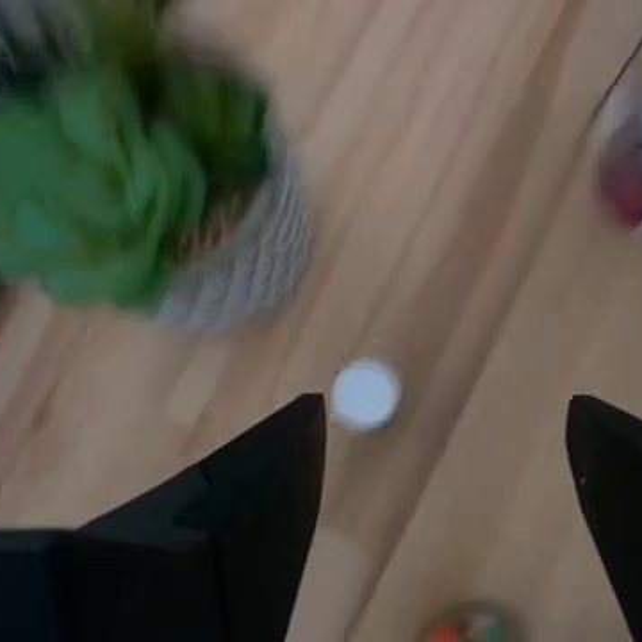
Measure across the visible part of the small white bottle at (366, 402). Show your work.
Physical span ≈ 3.8 cm
Endpoints: (366, 357), (366, 432)
Span in pixels = 432 - 357 = 75 px
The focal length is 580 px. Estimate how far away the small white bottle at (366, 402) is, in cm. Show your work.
Distance from the camera = focal length * physical span / span in pixels = 580 * 3.8 / 75 = 29.4 cm
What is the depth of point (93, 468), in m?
0.35
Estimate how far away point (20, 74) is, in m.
0.22
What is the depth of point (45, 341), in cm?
36.5
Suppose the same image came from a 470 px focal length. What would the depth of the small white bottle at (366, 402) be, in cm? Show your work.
Distance from the camera = focal length * physical span / span in pixels = 470 * 3.8 / 75 = 23.8 cm
